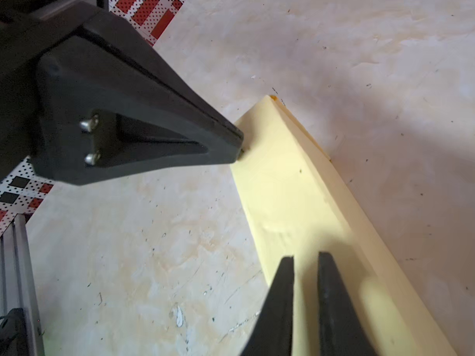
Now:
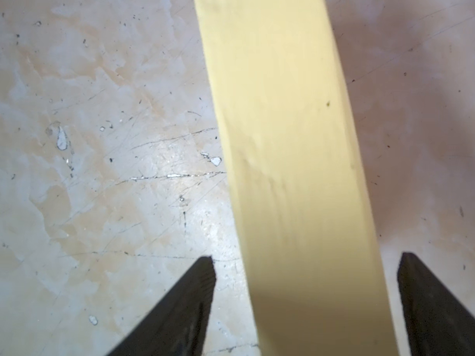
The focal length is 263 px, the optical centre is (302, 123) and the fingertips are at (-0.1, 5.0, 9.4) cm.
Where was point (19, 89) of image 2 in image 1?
[153, 288]
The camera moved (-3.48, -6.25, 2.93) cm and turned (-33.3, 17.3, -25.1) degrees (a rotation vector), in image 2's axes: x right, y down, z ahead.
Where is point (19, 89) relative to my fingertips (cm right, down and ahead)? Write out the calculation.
Same point in image 1: (153, 288)
Lens distortion: small, but non-square pixels can throw off triangulation
Depth ≈ 19.7 cm
Right of the camera ≈ -21.4 cm
Down from the camera ≈ -2.4 cm
Offset = (right, down, depth) − fingertips = (-21.4, -2.4, 19.7) − (-0.1, 5.0, 9.4) = (-21.3, -7.4, 10.3) cm
Between the fingers? no
